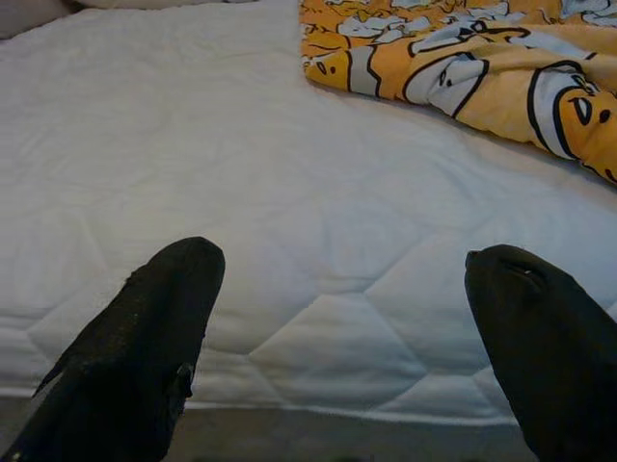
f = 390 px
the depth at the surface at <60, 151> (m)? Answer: 0.479 m.
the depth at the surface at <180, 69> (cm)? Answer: I'd say 69.1 cm.
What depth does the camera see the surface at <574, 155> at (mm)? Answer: Maybe 368 mm.
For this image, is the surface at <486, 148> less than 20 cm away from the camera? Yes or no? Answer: No.
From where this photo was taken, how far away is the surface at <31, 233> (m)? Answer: Approximately 0.372 m.
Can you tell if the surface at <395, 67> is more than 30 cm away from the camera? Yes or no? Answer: Yes.
